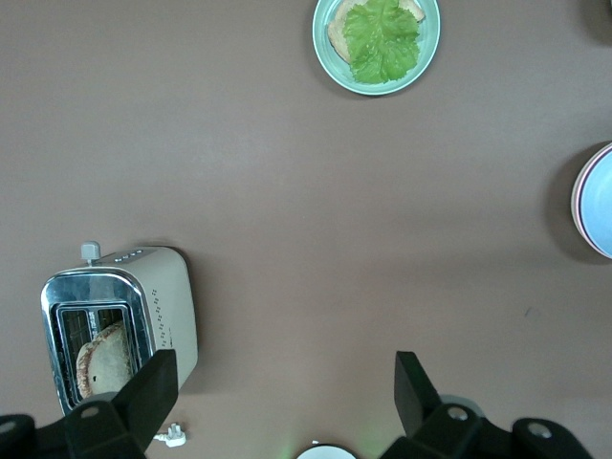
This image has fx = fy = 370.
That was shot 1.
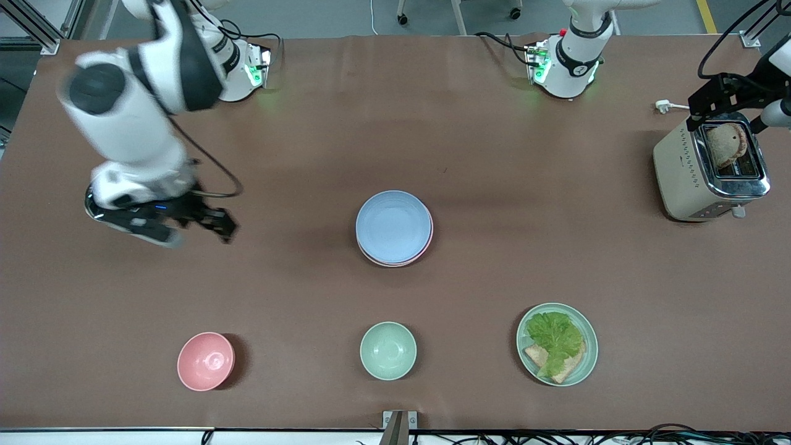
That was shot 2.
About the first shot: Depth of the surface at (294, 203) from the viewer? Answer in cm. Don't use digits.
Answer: sixty-four centimetres
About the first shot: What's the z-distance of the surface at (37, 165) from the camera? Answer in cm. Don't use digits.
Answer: sixty-five centimetres
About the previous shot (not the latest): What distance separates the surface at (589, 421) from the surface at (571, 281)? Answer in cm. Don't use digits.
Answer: twenty-seven centimetres
